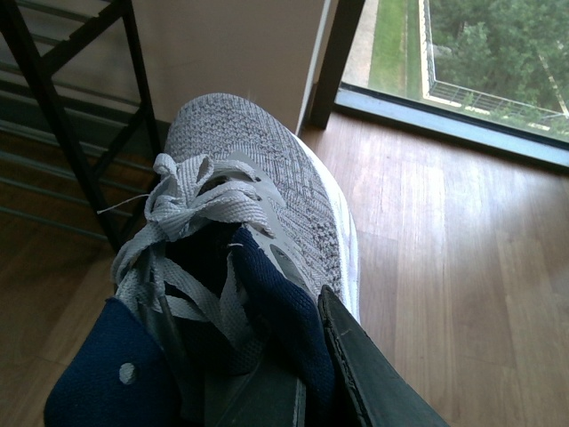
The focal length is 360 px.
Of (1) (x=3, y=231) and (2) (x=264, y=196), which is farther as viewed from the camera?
(1) (x=3, y=231)

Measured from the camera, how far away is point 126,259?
0.11m

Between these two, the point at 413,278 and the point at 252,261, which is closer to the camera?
the point at 252,261

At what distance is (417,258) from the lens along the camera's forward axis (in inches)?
30.05

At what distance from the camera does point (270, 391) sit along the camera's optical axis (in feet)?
0.20

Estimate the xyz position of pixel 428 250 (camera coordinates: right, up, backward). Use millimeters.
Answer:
(319, -72, -780)

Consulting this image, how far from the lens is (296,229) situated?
132 millimetres

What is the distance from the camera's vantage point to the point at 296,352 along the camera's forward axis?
6.8cm

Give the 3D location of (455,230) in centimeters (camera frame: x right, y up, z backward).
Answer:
(40.0, -3.1, -82.5)

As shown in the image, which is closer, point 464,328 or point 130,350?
point 130,350

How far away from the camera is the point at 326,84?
813mm

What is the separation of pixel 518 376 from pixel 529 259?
29.0cm

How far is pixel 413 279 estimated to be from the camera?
73.2 centimetres

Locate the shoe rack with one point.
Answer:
(52, 132)

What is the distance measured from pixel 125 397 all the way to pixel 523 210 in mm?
1044

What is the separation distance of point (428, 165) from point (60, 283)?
35.24 inches

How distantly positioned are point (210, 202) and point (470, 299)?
2.501ft

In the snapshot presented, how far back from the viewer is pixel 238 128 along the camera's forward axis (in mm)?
173
